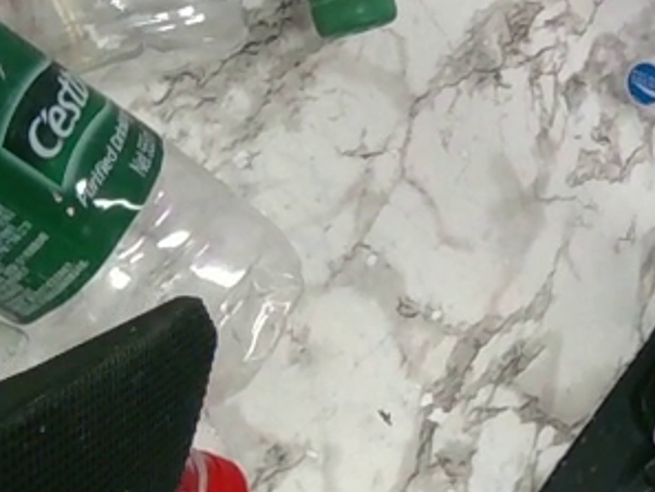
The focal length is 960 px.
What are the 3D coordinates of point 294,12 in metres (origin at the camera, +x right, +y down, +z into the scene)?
(-0.012, -0.094, 0.391)

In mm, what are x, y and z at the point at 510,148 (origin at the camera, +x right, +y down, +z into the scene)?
(94, -50, 482)

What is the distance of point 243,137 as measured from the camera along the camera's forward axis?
14.58 inches

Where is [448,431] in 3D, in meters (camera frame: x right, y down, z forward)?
(0.055, 0.083, 0.430)

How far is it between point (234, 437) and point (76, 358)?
24.3cm

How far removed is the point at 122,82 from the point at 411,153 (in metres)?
0.141

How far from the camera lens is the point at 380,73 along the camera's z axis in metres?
0.423

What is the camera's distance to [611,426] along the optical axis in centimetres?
52.0

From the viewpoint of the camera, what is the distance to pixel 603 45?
0.555 meters

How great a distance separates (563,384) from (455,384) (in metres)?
0.085

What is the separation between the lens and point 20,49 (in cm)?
25.2

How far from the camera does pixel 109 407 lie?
0.395ft

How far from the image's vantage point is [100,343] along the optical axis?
12.7 cm

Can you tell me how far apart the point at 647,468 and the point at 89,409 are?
475mm

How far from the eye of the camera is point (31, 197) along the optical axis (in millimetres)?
250

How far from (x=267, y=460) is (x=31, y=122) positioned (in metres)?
0.166

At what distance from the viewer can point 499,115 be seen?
47.9 centimetres

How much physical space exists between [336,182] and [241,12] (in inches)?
4.57
